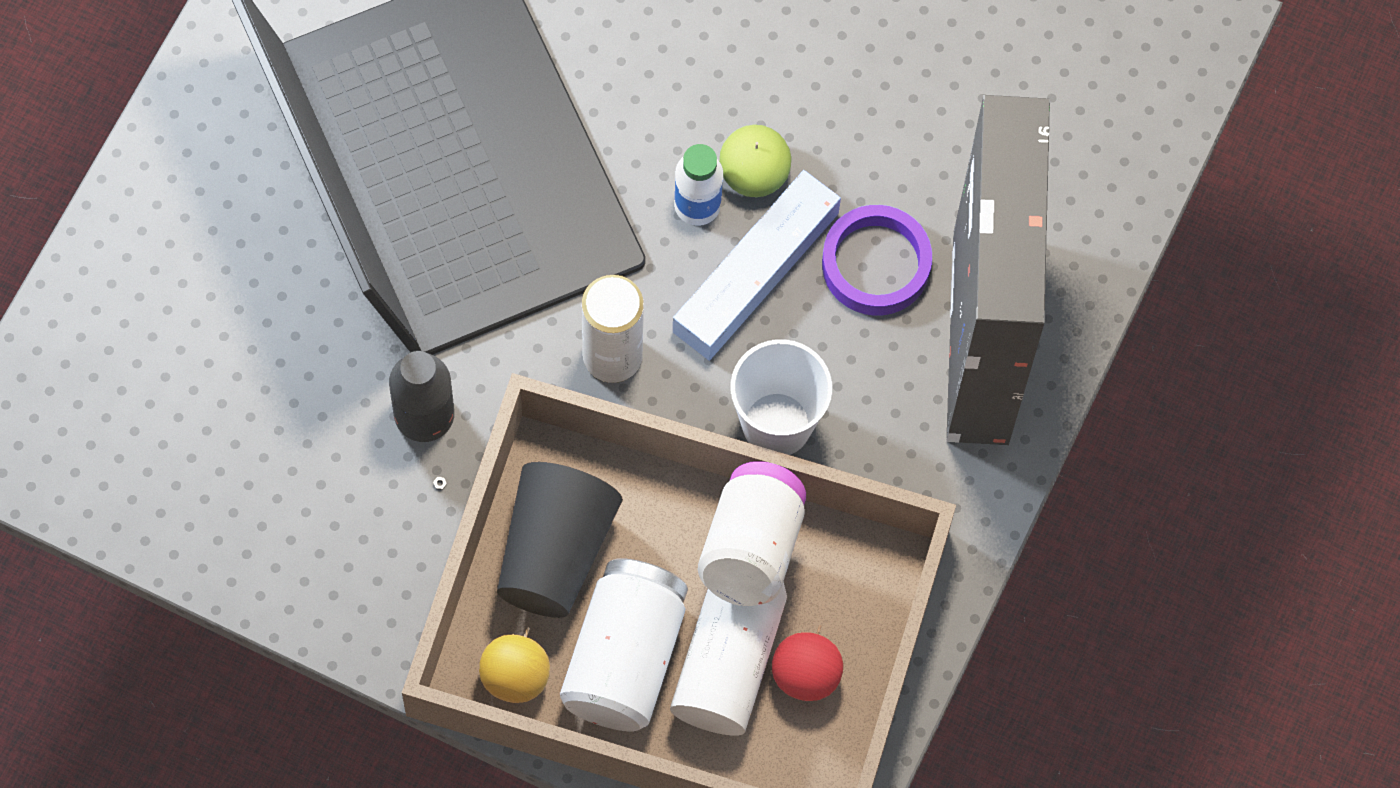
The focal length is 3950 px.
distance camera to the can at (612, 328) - 337cm.
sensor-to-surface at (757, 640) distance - 336cm.
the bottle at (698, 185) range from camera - 347cm.
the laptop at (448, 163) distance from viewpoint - 355cm.
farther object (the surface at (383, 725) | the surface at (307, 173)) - The surface at (383, 725).
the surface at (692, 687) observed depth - 334cm.
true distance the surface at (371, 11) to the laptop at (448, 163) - 17cm.
